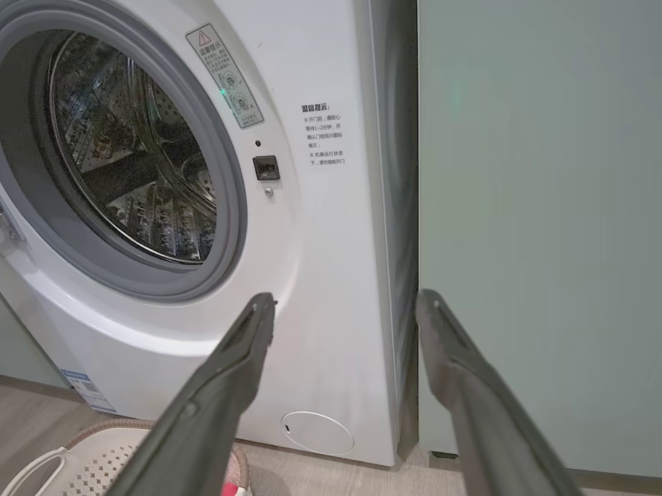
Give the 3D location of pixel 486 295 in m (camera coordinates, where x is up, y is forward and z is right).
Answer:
(-0.045, 0.321, 0.144)

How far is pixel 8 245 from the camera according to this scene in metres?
0.48

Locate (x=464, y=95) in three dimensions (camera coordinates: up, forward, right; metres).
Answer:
(0.106, 0.240, 0.093)

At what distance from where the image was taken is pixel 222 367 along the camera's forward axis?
7.6 centimetres

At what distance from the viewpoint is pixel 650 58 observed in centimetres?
20.2

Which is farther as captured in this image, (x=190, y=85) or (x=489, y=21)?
(x=190, y=85)

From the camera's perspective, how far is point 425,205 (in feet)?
0.95

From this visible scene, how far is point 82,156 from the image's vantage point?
59.9 cm

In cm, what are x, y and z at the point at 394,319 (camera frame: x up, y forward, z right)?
(-7.9, 38.2, 7.0)

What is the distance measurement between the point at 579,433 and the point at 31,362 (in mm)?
885

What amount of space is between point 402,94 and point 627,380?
354 mm

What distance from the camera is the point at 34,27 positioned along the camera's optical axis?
309 mm

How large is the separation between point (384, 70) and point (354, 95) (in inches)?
1.10

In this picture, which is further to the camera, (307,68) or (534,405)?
(534,405)

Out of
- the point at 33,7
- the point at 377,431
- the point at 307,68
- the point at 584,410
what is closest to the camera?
the point at 307,68

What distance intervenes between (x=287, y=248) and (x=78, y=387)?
1.902ft

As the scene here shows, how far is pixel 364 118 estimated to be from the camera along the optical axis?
0.863 ft

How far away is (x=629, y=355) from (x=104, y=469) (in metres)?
0.69

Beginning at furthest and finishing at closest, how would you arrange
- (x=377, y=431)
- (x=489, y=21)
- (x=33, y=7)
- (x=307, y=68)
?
(x=377, y=431), (x=33, y=7), (x=307, y=68), (x=489, y=21)

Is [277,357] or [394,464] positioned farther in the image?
[394,464]

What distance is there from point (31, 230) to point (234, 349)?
0.54m

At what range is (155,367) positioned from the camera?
53.1 centimetres

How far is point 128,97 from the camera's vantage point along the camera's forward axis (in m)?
0.65
